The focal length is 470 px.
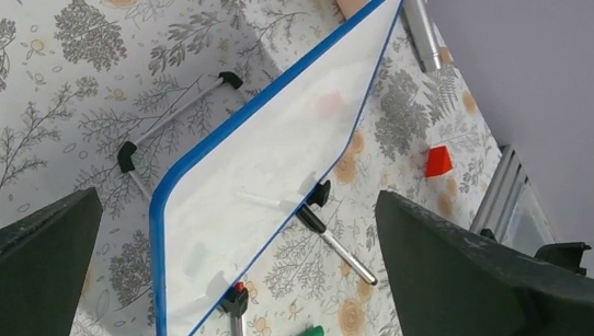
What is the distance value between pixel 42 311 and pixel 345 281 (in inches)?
17.75

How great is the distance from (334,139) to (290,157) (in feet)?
0.364

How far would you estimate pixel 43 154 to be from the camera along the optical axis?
0.326 meters

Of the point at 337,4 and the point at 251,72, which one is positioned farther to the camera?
the point at 337,4

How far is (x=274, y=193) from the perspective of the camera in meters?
0.370

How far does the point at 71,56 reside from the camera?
35.3 centimetres

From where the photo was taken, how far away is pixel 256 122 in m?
0.253

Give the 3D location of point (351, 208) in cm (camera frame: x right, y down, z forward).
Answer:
(6.1, 4.6, 56.1)

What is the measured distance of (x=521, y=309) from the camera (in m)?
0.079

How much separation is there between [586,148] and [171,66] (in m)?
0.736

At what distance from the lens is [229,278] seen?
0.384m

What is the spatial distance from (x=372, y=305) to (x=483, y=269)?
488 millimetres

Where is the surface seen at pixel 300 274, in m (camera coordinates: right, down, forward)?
(0.002, 0.107, 0.487)

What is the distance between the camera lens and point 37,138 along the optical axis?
0.325 meters

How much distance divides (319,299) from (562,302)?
44.4 centimetres

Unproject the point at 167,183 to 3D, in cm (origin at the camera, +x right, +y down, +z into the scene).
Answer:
(-5.7, 0.7, 20.3)

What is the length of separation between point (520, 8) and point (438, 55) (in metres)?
0.154

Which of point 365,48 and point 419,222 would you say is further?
point 365,48

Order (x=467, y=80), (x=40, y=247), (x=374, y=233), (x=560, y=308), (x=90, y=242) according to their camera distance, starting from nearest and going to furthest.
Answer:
(x=560, y=308), (x=40, y=247), (x=90, y=242), (x=374, y=233), (x=467, y=80)

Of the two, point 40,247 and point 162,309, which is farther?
point 162,309

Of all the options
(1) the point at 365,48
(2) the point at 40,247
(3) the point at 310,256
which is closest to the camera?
(2) the point at 40,247

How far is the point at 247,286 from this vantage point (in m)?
0.436

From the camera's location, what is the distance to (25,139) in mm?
319
